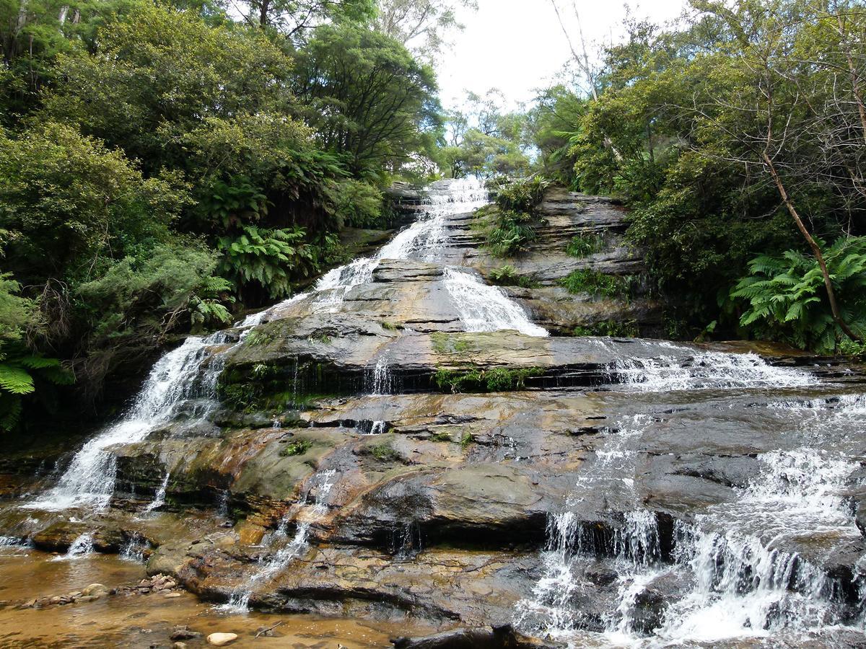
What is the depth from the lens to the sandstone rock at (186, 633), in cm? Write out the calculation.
Edges: (169, 637), (200, 635)
Actual size across the line of sight ≈ 29.1 cm
Size in pixels = √((200 − 169)² + (637 − 635)²) = 31 px
Focal length ≈ 480 px
Distance from the camera = focal length × actual size / size in pixels = 480 × 29.1 / 31 = 450.6 cm
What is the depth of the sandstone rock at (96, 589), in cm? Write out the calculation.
Edges: (82, 589), (107, 590)
Actual size across the line of sight ≈ 29.2 cm
Size in pixels = √((107 − 82)² + (590 − 589)²) = 25 px
Distance from the camera = focal length × actual size / size in pixels = 480 × 29.2 / 25 = 560.6 cm
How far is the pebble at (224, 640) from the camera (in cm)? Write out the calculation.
Edges: (206, 638), (236, 639)
Actual size across the line of sight ≈ 27.2 cm
Size in pixels = √((236 − 206)² + (639 − 638)²) = 30 px
Distance from the camera = focal length × actual size / size in pixels = 480 × 27.2 / 30 = 435.2 cm
